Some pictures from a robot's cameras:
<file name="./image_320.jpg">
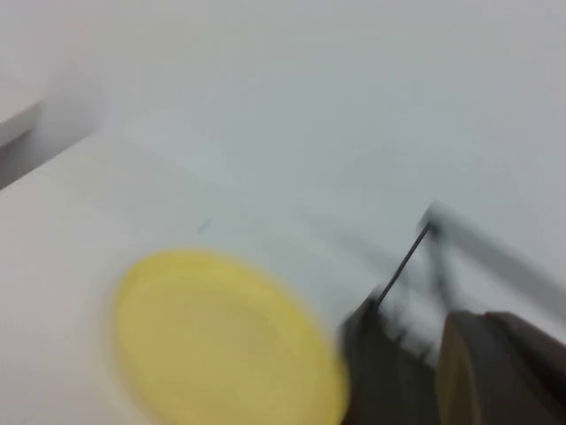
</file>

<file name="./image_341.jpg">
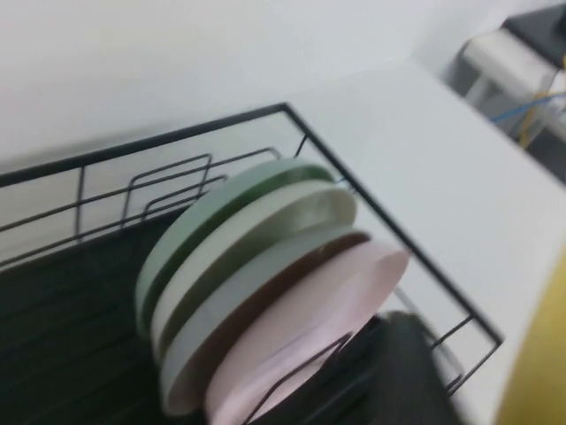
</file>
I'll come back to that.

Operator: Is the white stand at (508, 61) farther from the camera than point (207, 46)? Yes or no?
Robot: yes
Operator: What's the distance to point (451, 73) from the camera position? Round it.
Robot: 105 cm from the camera.
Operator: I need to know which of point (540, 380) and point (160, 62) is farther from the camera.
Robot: The more distant is point (160, 62).
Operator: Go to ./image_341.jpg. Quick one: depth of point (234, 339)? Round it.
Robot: 35 cm from the camera.
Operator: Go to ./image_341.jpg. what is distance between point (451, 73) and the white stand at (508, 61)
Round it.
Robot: Around 11 cm.
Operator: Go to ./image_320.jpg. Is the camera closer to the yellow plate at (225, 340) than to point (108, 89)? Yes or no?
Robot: yes
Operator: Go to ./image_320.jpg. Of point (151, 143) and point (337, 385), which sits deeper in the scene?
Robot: Point (151, 143) is the farther one.
